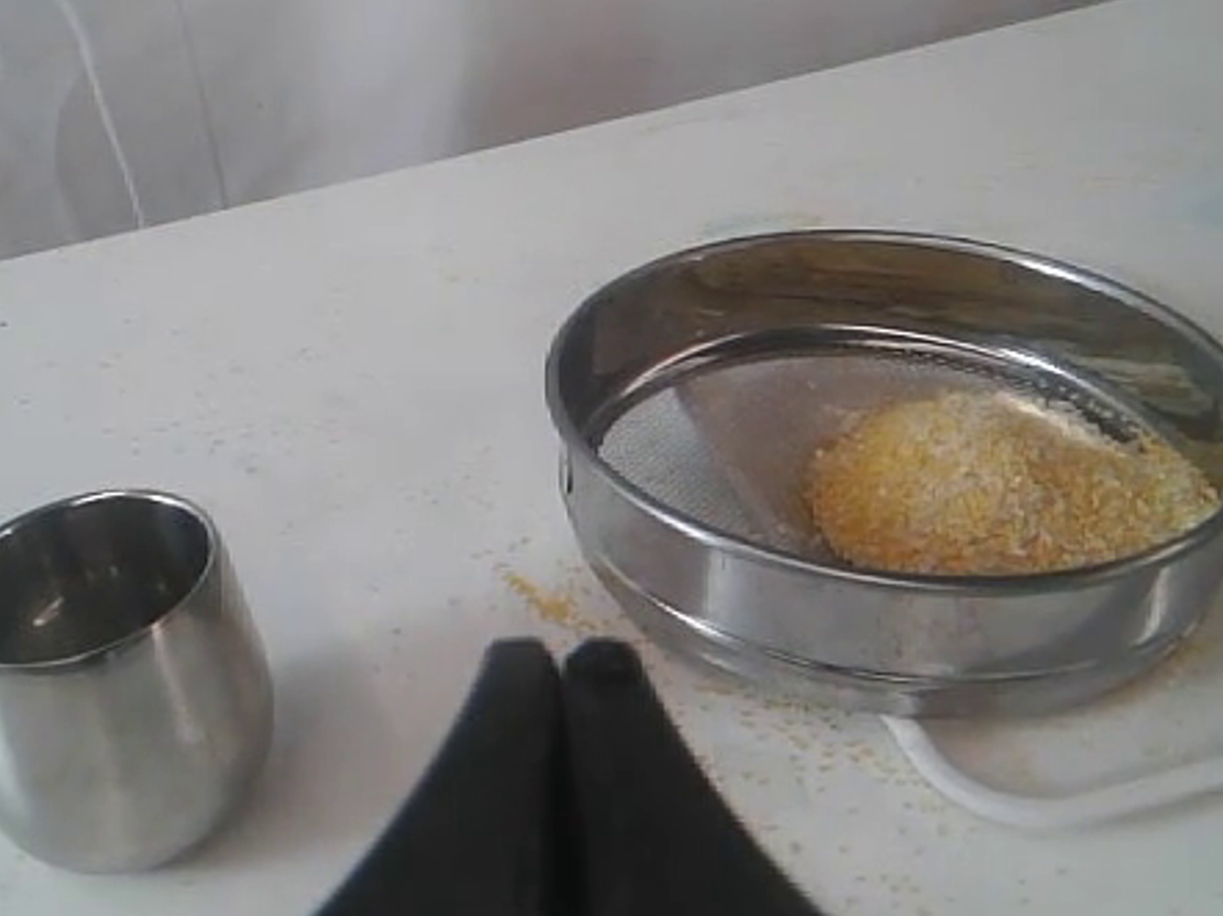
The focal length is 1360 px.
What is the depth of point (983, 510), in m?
0.42
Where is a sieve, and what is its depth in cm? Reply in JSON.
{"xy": [906, 469], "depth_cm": 45.0}
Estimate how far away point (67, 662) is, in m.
0.30
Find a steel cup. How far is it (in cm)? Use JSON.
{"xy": [98, 671], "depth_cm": 30.6}
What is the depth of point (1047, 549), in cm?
40.1
